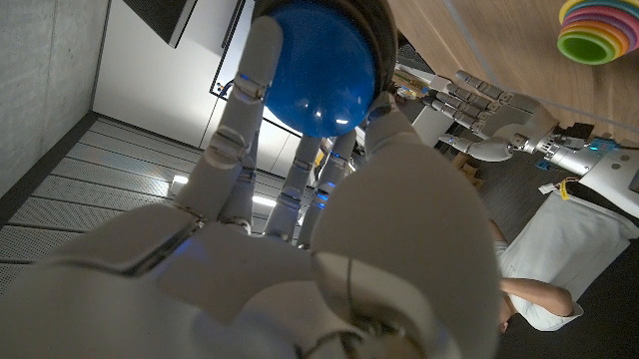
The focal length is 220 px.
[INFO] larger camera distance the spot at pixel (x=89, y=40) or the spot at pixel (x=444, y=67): The spot at pixel (x=89, y=40)
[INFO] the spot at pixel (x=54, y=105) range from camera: 4.5 ft
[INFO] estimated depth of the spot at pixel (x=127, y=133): 6.6 ft
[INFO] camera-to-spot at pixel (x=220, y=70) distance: 6.2 ft
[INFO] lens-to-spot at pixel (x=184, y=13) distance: 2.3 ft
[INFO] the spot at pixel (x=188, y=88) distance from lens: 7.0 ft
